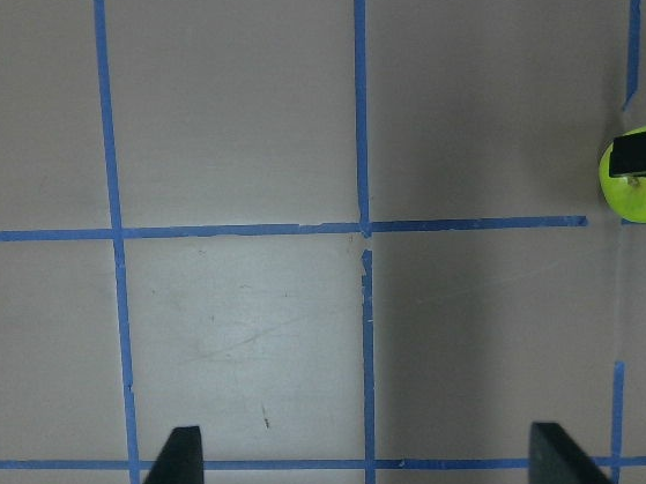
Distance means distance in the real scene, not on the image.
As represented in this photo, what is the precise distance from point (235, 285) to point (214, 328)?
0.048m

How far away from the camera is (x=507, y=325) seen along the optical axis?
1.690 ft

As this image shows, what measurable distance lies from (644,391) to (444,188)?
0.277 m

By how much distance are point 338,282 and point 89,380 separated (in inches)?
10.66

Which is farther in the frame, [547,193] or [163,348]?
[163,348]

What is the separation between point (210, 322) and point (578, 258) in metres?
0.357

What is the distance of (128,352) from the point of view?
534 mm

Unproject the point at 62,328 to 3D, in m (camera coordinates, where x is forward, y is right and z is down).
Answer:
(0.534, -0.260, 0.087)

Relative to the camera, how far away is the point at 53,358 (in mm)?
539

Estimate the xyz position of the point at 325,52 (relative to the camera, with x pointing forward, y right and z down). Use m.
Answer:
(0.492, 0.002, -0.174)

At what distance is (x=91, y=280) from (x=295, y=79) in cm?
27.8

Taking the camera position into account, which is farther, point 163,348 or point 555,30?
point 163,348

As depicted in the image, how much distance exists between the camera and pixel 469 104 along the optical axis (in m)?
0.492

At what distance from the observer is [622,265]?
504mm

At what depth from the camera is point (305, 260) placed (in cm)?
51.6

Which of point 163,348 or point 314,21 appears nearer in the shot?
point 314,21

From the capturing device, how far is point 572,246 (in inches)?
19.83

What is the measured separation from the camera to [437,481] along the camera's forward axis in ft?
1.762

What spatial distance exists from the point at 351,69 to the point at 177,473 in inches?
16.94

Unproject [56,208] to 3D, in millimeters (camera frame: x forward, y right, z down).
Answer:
(520, -260, -33)

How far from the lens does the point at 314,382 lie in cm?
53.0
